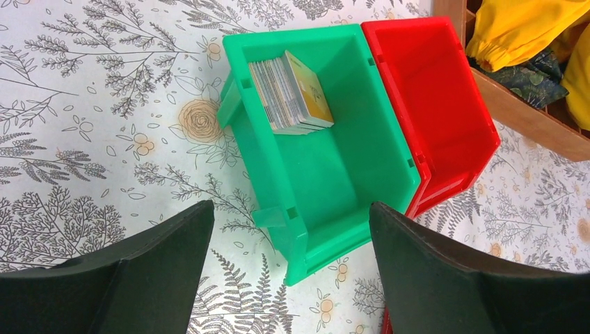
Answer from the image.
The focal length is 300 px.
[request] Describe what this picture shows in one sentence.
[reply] A green plastic bin holding a stack of cards or thin booklets sits next to a red bin on a surface with a leafy line pattern, with a wooden box of yellow and dark fabric items in the corner and two dark gripper fingers at the bottom.
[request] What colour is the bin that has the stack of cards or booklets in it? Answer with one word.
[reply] Green
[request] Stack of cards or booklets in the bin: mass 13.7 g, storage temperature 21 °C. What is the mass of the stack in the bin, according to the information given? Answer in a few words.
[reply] 13.7 g
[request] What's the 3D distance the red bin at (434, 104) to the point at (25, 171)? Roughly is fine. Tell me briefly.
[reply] 370 mm or so.
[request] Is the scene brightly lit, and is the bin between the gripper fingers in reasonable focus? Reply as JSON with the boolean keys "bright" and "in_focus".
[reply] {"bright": true, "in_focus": true}
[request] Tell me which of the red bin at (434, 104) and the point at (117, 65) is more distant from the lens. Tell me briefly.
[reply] The red bin at (434, 104), by depth.
